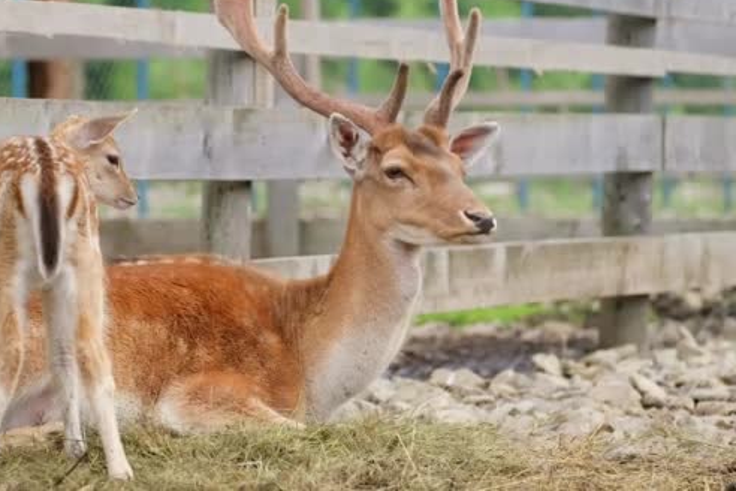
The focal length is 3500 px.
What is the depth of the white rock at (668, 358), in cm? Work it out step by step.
Endpoints: (655, 363), (684, 363)
Real size ≈ 14.7 cm
Size in the image = 684 − 655 = 29 px
Distance = focal length × real size / size in the image = 3500 × 14.7 / 29 = 1774.1 cm
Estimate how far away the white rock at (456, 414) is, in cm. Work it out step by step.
Endpoints: (426, 413), (486, 416)
Real size ≈ 23.6 cm
Size in the image = √((486 − 426)² + (416 − 413)²) = 60 px
Distance = focal length × real size / size in the image = 3500 × 23.6 / 60 = 1376.7 cm
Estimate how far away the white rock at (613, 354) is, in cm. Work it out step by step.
Endpoints: (582, 361), (639, 351)
Real size ≈ 29.5 cm
Size in the image = √((639 − 582)² + (361 − 351)²) = 58 px
Distance = focal length × real size / size in the image = 3500 × 29.5 / 58 = 1780.2 cm
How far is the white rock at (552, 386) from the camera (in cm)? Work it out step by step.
Endpoints: (532, 382), (568, 389)
Real size ≈ 17.0 cm
Size in the image = √((568 − 532)² + (389 − 382)²) = 37 px
Distance = focal length × real size / size in the image = 3500 × 17.0 / 37 = 1608.1 cm
